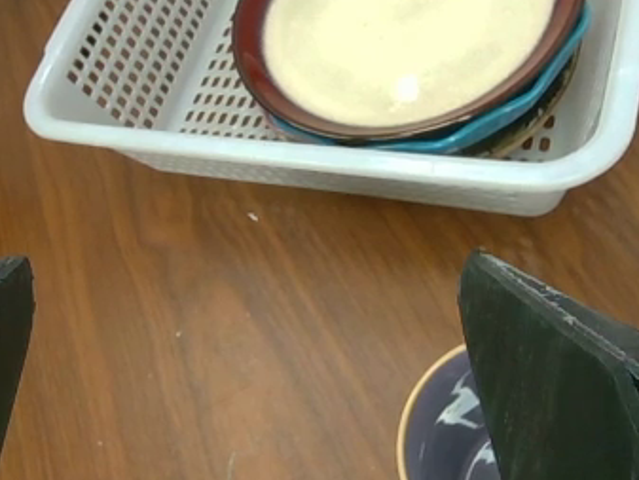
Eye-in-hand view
[request] Q: distance between the point at (x=509, y=10) and the point at (x=78, y=230)?
Options: 525 millimetres | 322 millimetres
[reply] 322 millimetres
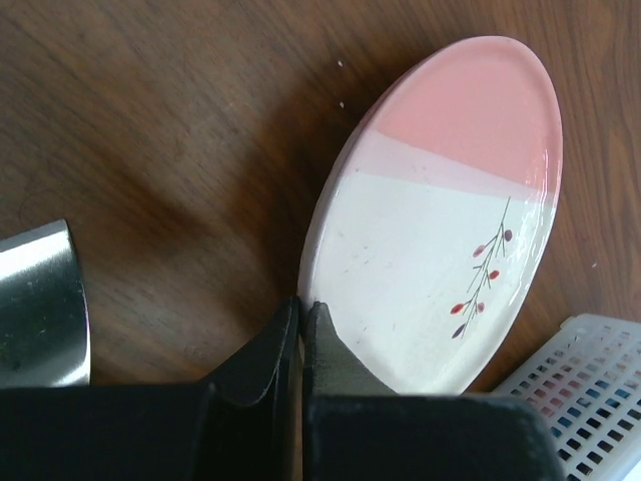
[request] Q: distance between the point at (x=608, y=341) and the point at (x=493, y=445)?
Options: 358 millimetres | 165 millimetres | 779 millimetres
[reply] 358 millimetres
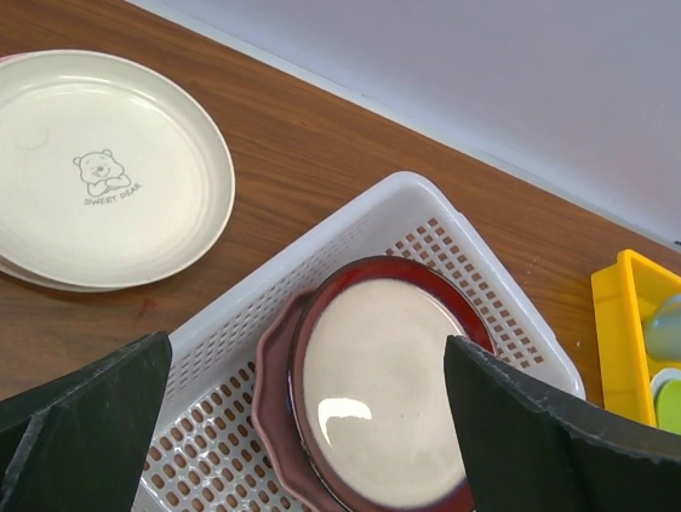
[request] Q: distance between the point at (x=468, y=295) and the point at (x=250, y=70)?
Options: 199 millimetres | 509 millimetres | 319 millimetres
[reply] 319 millimetres
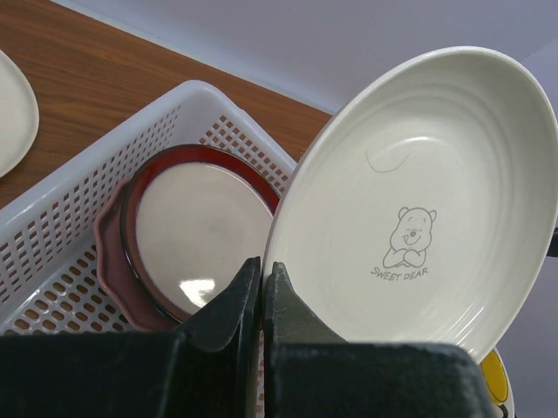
[request] Q: distance between the point at (x=230, y=17) and the point at (x=19, y=383)?
Options: 307 millimetres | 156 millimetres | 604 millimetres | 79 millimetres
[reply] 604 millimetres
